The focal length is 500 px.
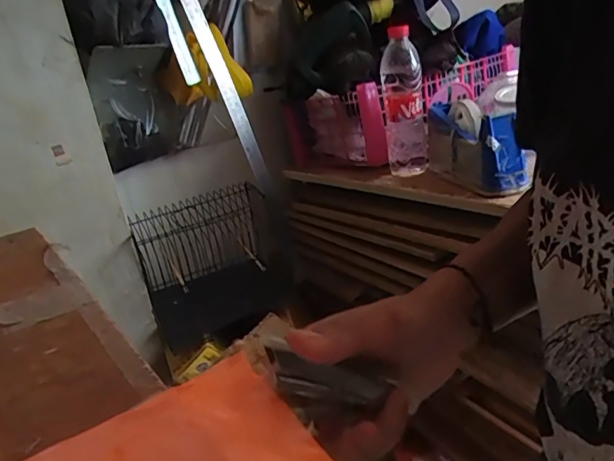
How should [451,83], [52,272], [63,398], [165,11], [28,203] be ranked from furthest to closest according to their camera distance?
[451,83] → [28,203] → [165,11] → [52,272] → [63,398]

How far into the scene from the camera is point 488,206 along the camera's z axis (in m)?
0.665

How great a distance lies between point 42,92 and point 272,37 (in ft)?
1.401

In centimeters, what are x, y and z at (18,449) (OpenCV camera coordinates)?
(-14.0, 10.6, 24.0)

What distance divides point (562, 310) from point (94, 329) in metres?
0.288

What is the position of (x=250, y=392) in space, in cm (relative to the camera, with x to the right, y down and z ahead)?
(-2.8, 8.1, 25.0)

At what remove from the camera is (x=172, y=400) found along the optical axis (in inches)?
9.85

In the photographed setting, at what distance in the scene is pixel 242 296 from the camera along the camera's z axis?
0.967 meters

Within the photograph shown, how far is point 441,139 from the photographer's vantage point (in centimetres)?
73.5

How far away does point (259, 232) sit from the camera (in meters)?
0.955

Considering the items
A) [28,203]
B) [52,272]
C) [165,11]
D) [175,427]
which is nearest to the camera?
[175,427]

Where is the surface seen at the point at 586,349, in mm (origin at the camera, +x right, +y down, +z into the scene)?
(156, 67, 279)

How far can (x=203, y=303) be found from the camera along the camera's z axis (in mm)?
948

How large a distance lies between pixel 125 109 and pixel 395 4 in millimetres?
543

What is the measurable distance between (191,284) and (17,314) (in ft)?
2.018

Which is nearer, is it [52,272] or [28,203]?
[52,272]

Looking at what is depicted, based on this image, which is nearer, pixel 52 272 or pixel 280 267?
pixel 52 272

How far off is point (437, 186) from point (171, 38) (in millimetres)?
450

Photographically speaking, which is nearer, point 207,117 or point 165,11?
point 165,11

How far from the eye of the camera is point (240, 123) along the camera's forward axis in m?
0.831

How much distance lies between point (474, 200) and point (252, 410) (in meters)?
0.517

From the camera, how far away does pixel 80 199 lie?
2.401 ft

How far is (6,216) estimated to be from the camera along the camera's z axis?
2.669 ft
